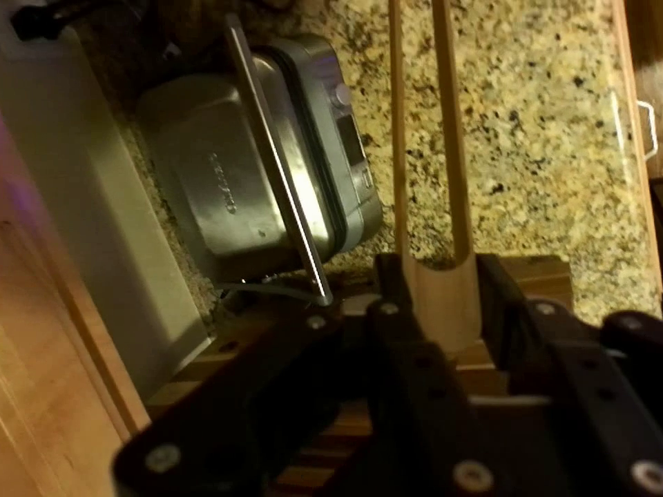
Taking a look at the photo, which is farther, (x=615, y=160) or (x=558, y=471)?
(x=615, y=160)

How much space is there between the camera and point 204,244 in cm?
71.7

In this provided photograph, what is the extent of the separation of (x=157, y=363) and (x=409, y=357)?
0.71 m

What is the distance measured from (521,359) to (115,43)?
77.5 centimetres

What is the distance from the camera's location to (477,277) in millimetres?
166

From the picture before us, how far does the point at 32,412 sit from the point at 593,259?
25.54 inches

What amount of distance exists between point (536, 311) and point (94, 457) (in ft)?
0.89

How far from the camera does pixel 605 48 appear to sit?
1.894 ft

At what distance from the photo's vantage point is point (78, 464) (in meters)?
0.28

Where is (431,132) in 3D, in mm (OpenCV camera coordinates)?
(137, -158, 687)

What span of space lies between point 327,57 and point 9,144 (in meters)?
0.46

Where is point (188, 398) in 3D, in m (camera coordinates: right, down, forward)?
(-0.027, 0.028, 0.095)

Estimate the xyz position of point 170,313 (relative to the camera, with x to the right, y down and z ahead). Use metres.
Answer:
(-0.246, 0.100, 0.783)

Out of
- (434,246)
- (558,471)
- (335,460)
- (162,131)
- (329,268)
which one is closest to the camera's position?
(558,471)

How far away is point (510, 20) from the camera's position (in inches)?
23.68

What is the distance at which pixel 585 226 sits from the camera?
65.6cm

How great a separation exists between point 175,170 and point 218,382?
0.64 m

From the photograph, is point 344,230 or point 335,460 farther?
point 344,230

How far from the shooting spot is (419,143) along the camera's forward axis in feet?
2.29

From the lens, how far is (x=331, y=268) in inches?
32.59

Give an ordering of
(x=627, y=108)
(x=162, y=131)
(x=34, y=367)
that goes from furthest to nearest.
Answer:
(x=162, y=131) > (x=627, y=108) > (x=34, y=367)

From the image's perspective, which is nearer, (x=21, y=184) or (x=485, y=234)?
(x=21, y=184)

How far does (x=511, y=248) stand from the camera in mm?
705
